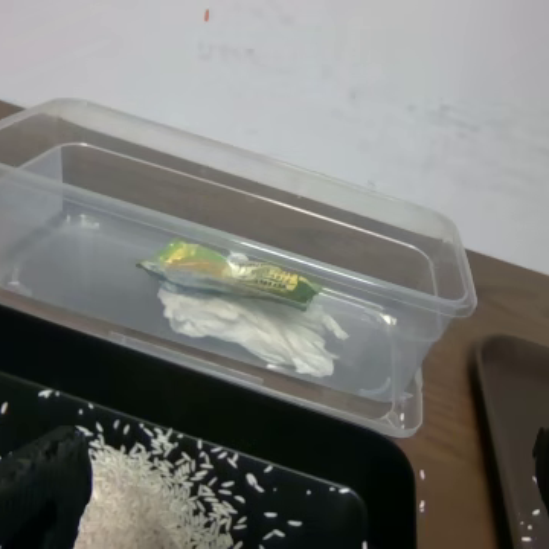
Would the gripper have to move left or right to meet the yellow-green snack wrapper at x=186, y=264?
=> The yellow-green snack wrapper at x=186, y=264 is positioned to the gripper's left.
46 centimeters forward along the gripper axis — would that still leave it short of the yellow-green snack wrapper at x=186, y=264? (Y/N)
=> N
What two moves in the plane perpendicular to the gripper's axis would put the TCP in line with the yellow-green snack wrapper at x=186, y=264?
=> The alignment correction needed for the yellow-green snack wrapper at x=186, y=264 in the gripper's frame is 7.5 centimeters left and 5.5 centimeters down.
